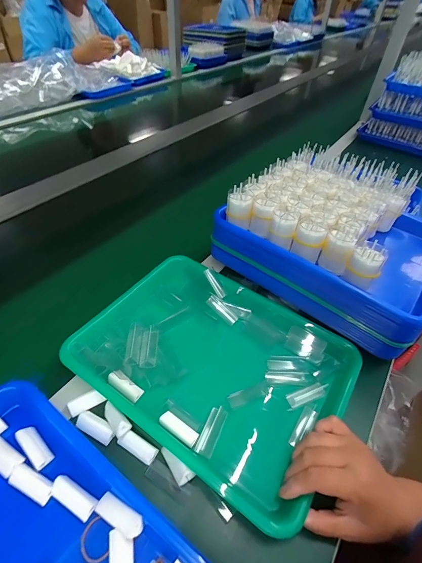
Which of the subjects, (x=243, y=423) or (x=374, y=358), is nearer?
(x=243, y=423)

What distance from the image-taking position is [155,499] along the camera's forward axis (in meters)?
0.309

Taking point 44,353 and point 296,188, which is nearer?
point 296,188

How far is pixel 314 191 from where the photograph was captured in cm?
48.4

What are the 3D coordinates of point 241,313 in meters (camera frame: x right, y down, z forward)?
(0.046, 0.048, 0.460)

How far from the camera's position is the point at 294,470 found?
30.1 cm

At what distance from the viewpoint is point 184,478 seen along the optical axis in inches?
11.94

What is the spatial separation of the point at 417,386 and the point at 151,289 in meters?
1.790

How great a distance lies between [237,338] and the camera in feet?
1.445

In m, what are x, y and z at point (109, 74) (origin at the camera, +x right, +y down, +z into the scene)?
(-0.415, -0.846, 1.232)

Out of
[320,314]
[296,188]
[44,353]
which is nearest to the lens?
[320,314]

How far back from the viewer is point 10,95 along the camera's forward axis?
1.018 metres

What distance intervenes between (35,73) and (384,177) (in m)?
1.204

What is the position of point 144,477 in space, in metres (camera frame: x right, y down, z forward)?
(-0.070, 0.207, 0.318)

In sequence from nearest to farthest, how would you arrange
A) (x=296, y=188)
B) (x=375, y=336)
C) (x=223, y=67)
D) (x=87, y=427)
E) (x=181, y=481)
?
(x=181, y=481) → (x=87, y=427) → (x=375, y=336) → (x=296, y=188) → (x=223, y=67)

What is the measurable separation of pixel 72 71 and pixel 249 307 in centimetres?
120.1

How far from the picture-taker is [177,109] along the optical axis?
1.600 m

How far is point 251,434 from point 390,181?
687 millimetres

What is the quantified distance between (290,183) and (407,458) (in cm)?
73.5

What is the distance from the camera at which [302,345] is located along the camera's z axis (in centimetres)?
43.0

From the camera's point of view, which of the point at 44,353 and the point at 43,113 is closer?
the point at 44,353

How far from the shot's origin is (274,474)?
1.085 ft

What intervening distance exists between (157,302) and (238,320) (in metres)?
0.134
